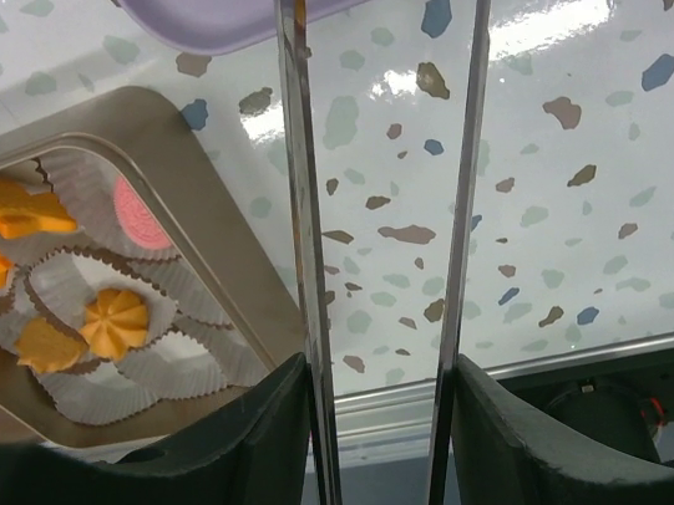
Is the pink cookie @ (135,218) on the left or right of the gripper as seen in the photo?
left
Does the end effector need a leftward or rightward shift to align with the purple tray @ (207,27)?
left
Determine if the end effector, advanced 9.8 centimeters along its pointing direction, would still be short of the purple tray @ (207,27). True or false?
True.
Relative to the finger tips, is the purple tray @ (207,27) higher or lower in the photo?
Higher.
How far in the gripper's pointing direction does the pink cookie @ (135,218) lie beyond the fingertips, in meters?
0.11
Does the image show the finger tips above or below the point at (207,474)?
Above.
